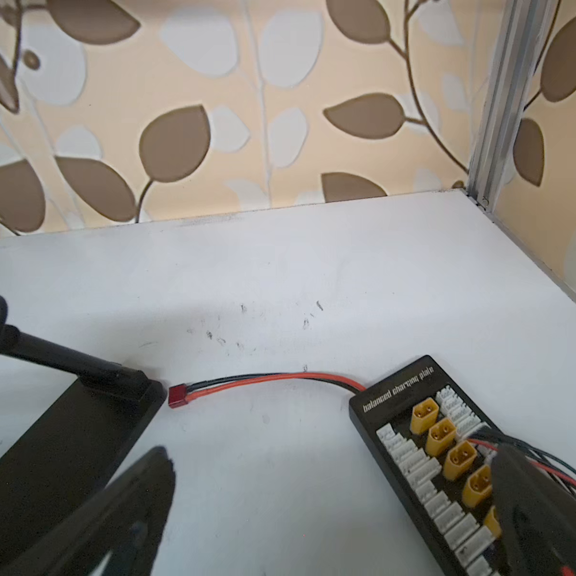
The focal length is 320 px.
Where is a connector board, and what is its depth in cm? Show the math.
Location: (438, 473)
Endpoints: (402, 502), (487, 451)
Size in the image = sqrt((487 - 402)^2 + (502 - 451)^2) = 99 px
Actual size: about 5.5 cm
Depth = focal length * actual size / size in the image = 320 * 5.5 / 99 = 17.8 cm
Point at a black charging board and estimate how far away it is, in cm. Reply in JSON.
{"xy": [380, 406], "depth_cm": 20.2}
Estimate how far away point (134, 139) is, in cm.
41.6
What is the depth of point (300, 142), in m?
0.451
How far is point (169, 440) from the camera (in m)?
0.213
